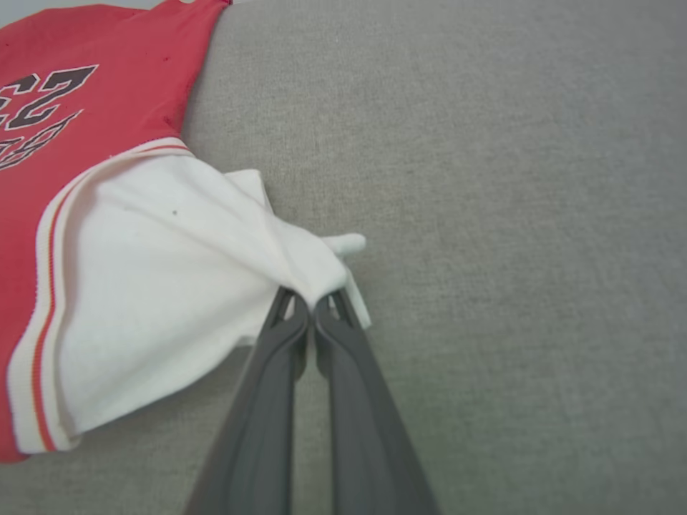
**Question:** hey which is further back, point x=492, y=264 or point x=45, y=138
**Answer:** point x=45, y=138

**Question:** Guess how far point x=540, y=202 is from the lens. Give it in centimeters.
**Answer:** 17.0

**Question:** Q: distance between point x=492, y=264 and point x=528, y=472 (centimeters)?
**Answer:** 7.8

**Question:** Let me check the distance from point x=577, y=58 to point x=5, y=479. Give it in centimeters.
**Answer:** 36.9

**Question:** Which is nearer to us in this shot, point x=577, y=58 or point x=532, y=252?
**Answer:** point x=532, y=252

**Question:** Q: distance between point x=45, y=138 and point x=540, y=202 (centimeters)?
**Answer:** 28.9

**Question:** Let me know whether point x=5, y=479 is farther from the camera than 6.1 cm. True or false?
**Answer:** true

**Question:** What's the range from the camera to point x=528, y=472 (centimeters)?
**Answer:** 12.3

